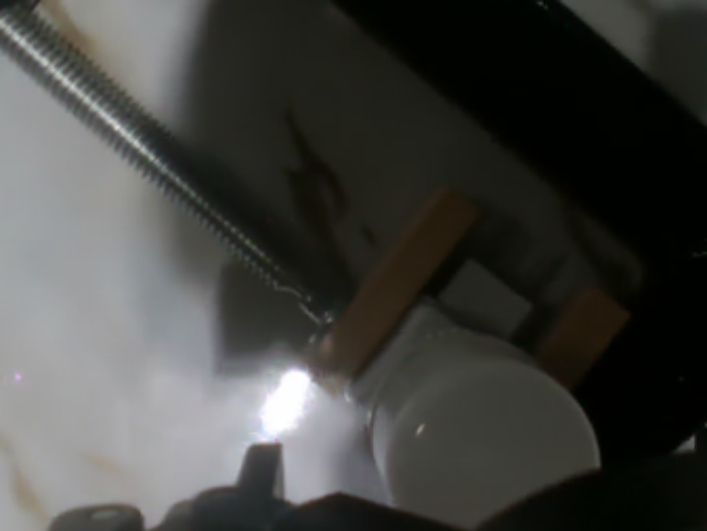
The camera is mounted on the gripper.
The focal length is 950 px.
<question>How much distance separates the camera from the surface at (508, 469)? (Unit: centimetres) Tell me briefly.</question>
<answer>I'd say 21 cm.</answer>
<question>How far does the camera sit from the surface at (24, 389)? (Unit: centimetres) Tell me briefly.</question>
<answer>32 cm, roughly.</answer>
<question>What is the true 3D distance from the surface at (416, 112) to the surface at (19, 133)? (Unit: centimetres) Tell me briefly.</question>
<answer>~14 cm</answer>
<question>Give me the range from the camera to the surface at (416, 112). (Unit: centimetres) Tell me briefly.</question>
<answer>The depth is 32 cm.</answer>
<question>What is the distance between the camera and the surface at (326, 406)? (Unit: centimetres) Tell me briefly.</question>
<answer>The camera is 32 cm from the surface at (326, 406).</answer>
<question>depth from camera for the surface at (19, 133)
(Unit: centimetres) Tell me briefly.</question>
<answer>Looks like 32 cm.</answer>
